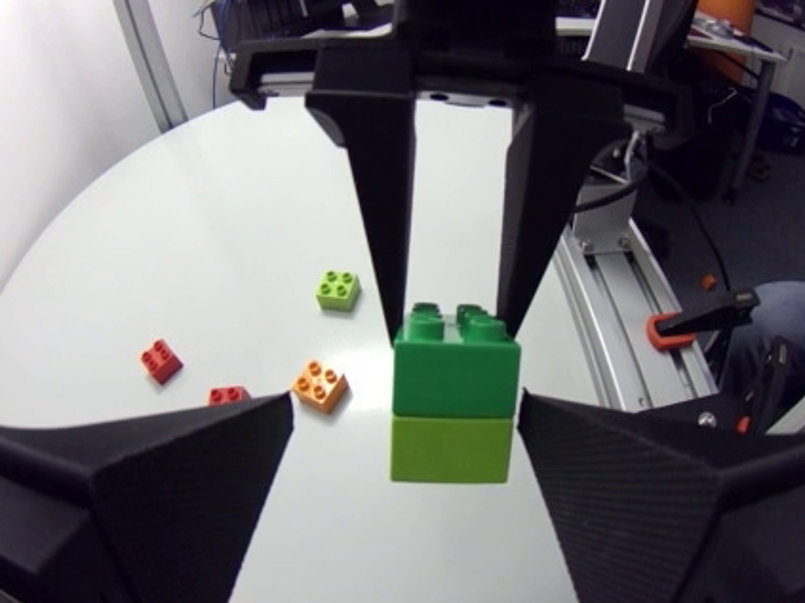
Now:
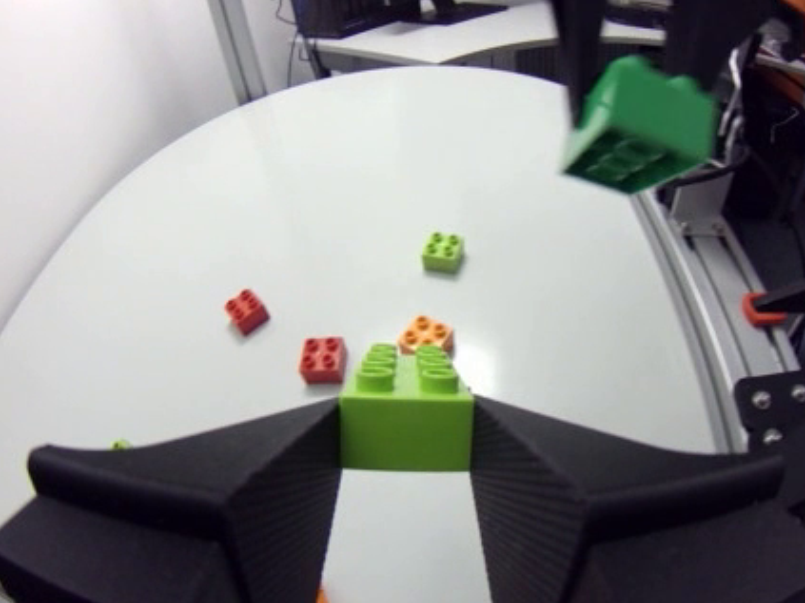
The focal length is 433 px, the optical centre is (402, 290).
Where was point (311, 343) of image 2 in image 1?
[215, 393]
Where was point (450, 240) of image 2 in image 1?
[343, 279]
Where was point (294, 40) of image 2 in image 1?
[217, 56]
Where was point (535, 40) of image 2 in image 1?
hidden
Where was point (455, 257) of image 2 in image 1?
[349, 296]
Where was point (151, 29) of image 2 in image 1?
[72, 62]
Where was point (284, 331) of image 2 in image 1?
[193, 381]
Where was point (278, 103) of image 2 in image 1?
[198, 129]
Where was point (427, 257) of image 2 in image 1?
[322, 298]
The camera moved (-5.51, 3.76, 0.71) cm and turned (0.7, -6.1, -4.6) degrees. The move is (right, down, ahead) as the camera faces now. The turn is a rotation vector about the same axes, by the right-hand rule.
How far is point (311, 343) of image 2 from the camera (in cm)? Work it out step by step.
Match in image 1: (215, 393)
Lens distortion: too large to triangulate
Depth ≈ 33.4 cm
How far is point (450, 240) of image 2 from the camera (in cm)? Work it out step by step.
Match in image 1: (343, 279)
Lens distortion: small
With the camera's turn undone = (343, 279) rotated by (-0.7, 6.1, 4.6) degrees = (390, 282)
Disparity in x = 390 - 450 = -60 px
Pixels from centre = 390 - 402 = -12 px
Depth = (focal length × move right - pixels from centre × move ahead) / disparity = (433 × (-5.51) - (-12) × 0.71) / (-60) = (-2385.83 - (-8.52)) / (-60) = -2377.31 / (-60) = 39.6 cm
